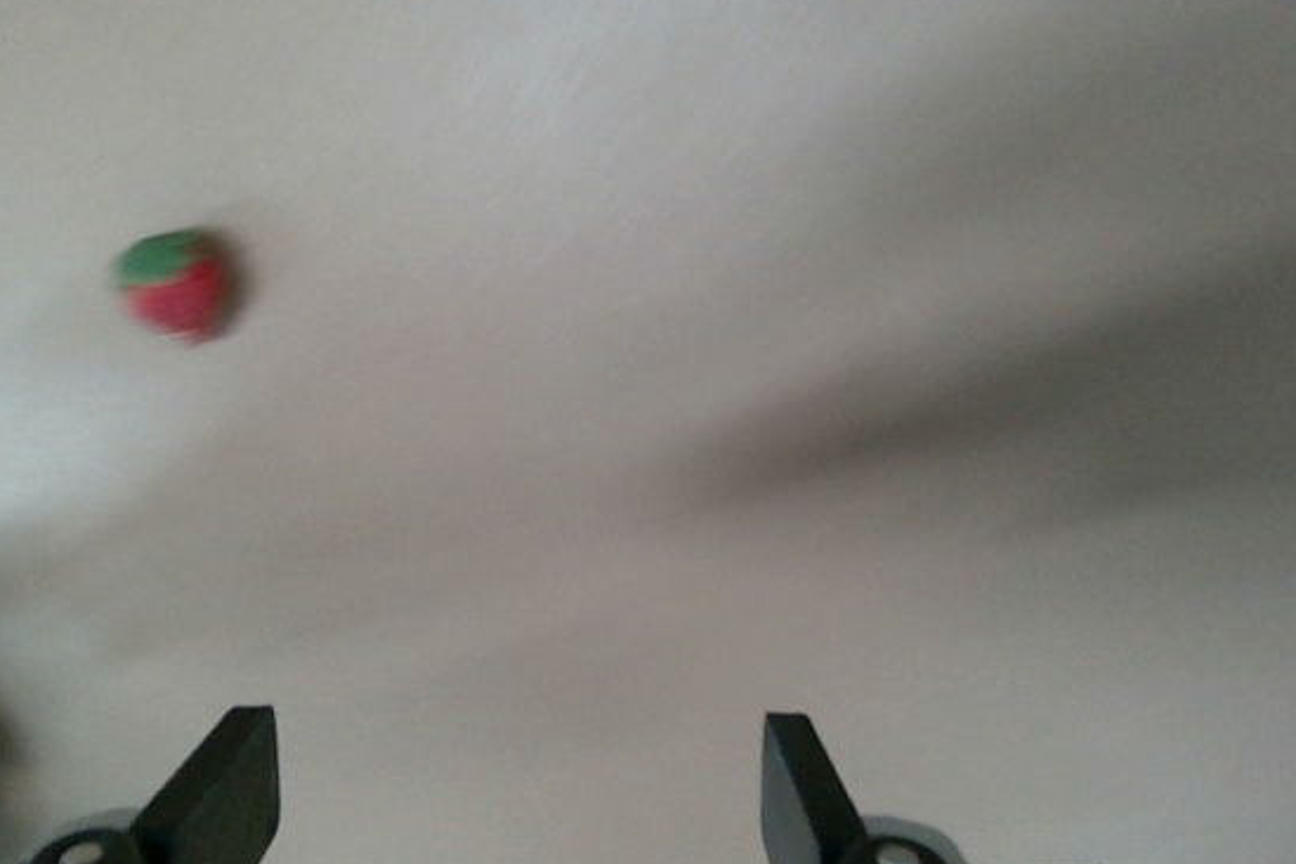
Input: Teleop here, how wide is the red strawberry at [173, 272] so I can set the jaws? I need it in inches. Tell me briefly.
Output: 1.3 inches
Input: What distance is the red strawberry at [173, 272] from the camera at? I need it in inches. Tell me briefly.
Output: Maybe 11.1 inches.
